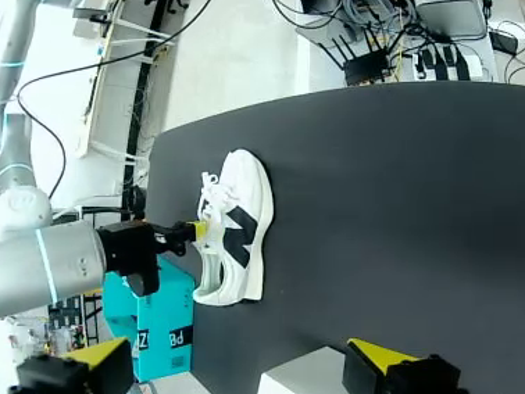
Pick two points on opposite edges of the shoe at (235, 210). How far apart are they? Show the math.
Real span ≈ 28.2 cm
Edges: (226, 304), (242, 149)
Apparent span = √((242 - 226)² + (304 - 149)²) = 156 px
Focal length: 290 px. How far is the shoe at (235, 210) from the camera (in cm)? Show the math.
Depth = focal length · real span / apparent span = 290 · 28.2 / 156 = 52.4 cm
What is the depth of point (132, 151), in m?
3.376
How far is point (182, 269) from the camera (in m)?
0.790
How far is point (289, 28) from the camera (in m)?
1.447
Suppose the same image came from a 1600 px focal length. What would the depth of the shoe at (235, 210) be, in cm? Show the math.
Depth = focal length · real span / apparent span = 1600 · 28.2 / 156 = 289.2 cm
